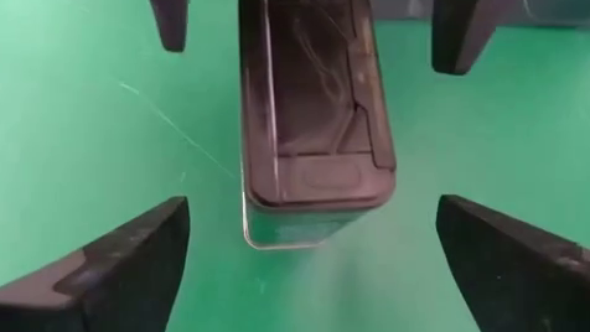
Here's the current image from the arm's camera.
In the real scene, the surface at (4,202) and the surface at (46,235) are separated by 2.2 centimeters, point to point.
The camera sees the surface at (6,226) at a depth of 14.6 centimeters.
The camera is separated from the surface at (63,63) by 16.8 centimeters.
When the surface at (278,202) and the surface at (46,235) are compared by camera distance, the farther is the surface at (46,235).
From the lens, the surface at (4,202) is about 14.9 centimeters away.
